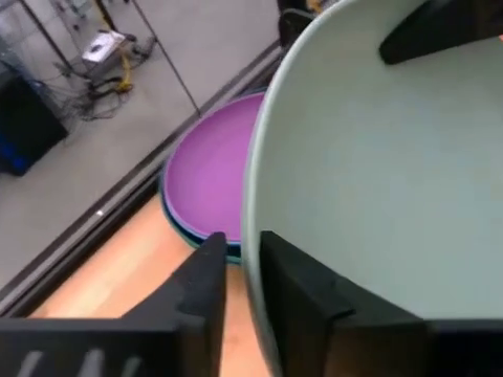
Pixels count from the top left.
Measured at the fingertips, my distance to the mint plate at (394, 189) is 8.9 cm.
